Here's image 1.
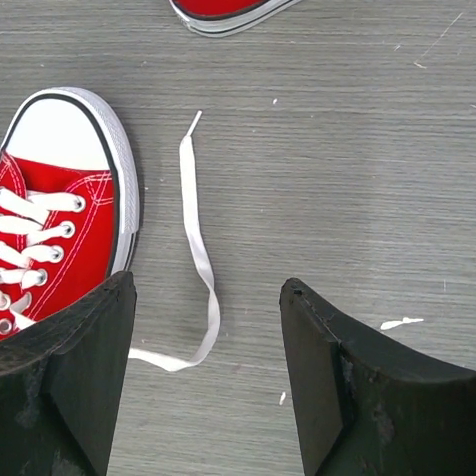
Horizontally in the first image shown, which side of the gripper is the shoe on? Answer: left
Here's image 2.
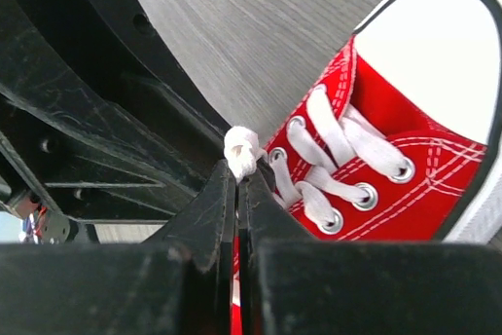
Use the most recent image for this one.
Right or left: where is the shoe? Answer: right
